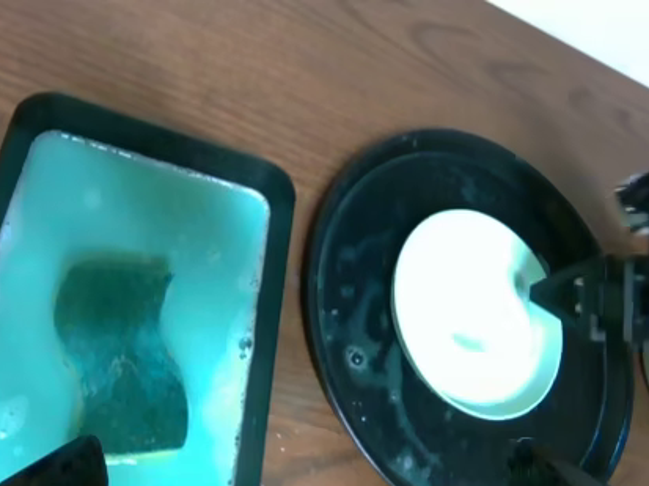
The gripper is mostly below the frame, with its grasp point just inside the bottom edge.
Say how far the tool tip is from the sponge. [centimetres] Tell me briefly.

roughly 25.9 cm

